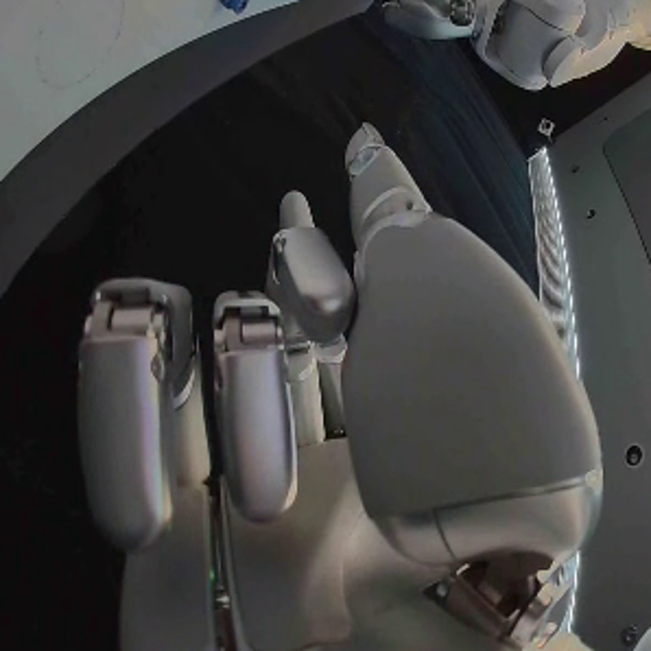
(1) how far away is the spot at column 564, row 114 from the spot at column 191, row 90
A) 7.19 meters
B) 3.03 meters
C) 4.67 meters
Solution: B) 3.03 meters
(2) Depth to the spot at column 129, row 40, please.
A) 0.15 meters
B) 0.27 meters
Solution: A) 0.15 meters
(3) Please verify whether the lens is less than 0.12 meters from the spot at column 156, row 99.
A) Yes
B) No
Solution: B) No
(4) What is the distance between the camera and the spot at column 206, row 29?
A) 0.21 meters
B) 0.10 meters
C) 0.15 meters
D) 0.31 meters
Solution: A) 0.21 meters
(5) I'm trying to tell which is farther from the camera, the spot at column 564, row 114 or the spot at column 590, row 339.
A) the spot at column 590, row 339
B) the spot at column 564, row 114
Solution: B) the spot at column 564, row 114
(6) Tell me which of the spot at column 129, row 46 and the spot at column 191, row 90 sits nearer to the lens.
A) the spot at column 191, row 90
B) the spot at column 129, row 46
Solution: B) the spot at column 129, row 46
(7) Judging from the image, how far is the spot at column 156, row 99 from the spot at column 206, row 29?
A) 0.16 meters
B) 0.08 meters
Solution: B) 0.08 meters
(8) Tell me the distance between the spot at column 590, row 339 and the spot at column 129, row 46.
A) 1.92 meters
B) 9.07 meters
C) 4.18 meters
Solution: A) 1.92 meters
